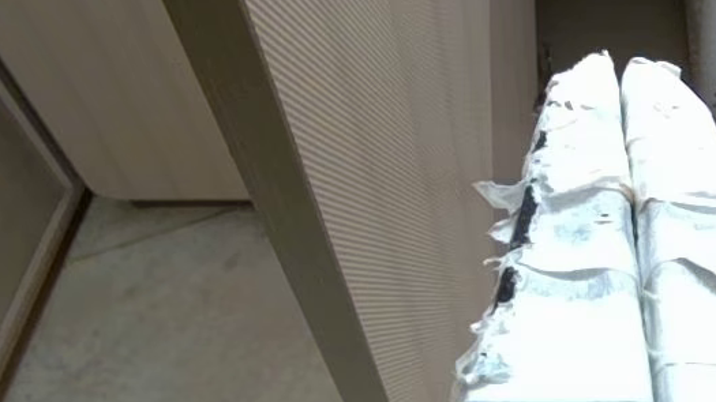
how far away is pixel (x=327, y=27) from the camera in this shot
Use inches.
Roughly 7.9 inches.
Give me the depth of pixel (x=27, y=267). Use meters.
0.933 meters, roughly.
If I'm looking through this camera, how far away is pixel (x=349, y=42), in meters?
Roughly 0.217 meters.
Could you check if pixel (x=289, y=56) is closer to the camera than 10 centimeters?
Nope.
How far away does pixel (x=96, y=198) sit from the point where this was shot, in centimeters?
Pixel (x=96, y=198) sits about 101.5 centimeters away.
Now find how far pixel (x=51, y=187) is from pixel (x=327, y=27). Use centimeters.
The distance is about 81.9 centimeters.
